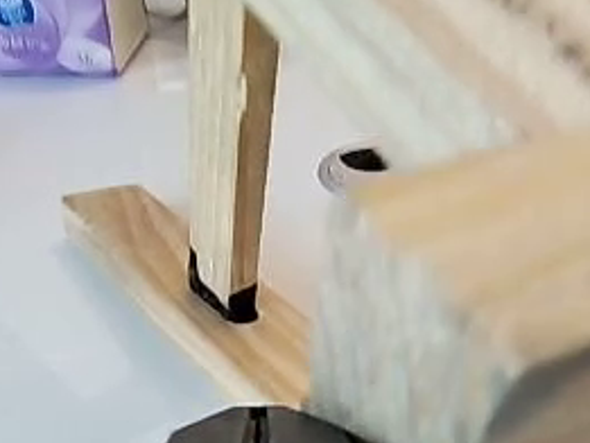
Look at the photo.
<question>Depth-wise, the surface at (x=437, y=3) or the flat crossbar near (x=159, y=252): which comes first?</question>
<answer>surface at (x=437, y=3)</answer>
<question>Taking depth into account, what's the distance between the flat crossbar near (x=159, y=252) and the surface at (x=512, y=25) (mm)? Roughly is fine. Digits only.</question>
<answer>178</answer>
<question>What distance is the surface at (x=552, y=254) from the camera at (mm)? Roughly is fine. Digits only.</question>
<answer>68</answer>
